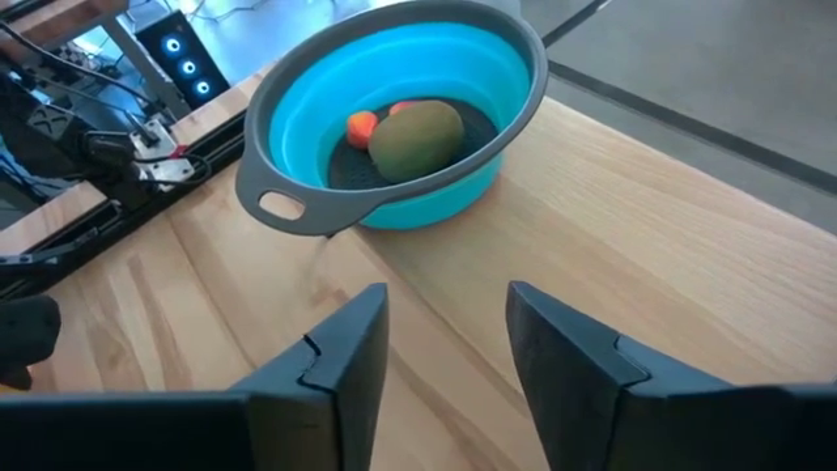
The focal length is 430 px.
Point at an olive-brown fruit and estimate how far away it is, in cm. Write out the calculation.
Position in the image: (416, 138)
Opposite edges: (376, 164), (459, 117)
Apparent span = sqrt((459 - 376)^2 + (164 - 117)^2) = 95 px
True span: about 6.6 cm
Depth = focal length * true span / apparent span = 430 * 6.6 / 95 = 29.9 cm
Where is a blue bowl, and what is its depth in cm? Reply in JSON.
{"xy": [428, 47], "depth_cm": 34.5}
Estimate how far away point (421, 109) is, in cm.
29.9
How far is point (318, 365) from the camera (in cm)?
6.5
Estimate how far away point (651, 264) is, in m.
0.255
